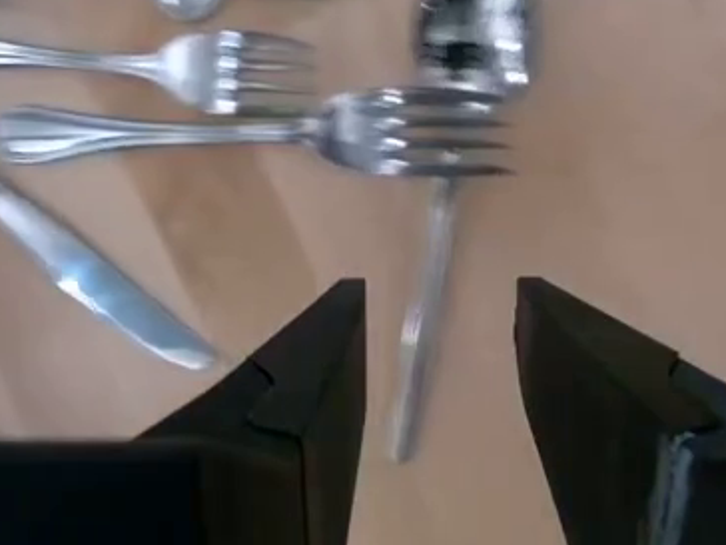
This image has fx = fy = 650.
In this image, is the spoon near (471, 12) less than 20 centimetres from the tips of the fingers? Reply YES or NO.
Answer: YES.
